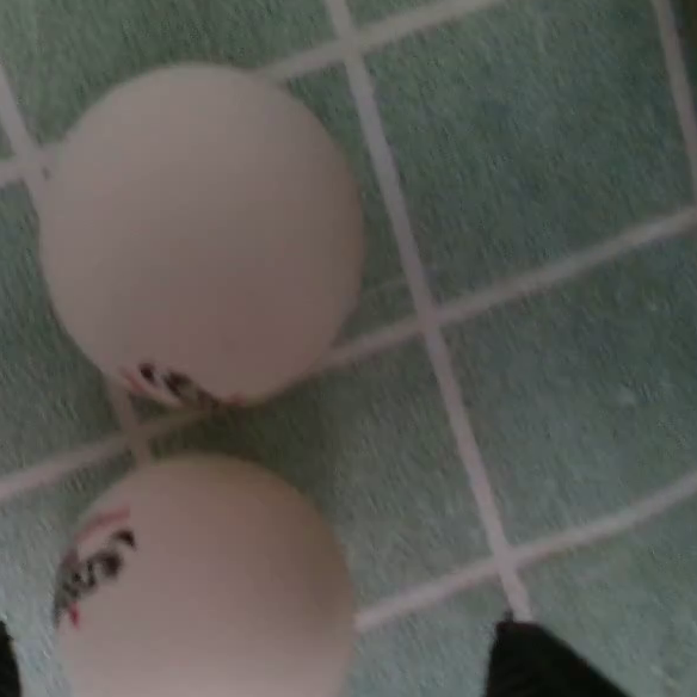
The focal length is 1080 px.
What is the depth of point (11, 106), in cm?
14.4
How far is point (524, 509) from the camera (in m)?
0.17
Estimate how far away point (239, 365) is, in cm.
12.3
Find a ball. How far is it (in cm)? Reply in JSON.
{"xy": [203, 603], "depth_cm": 12.4}
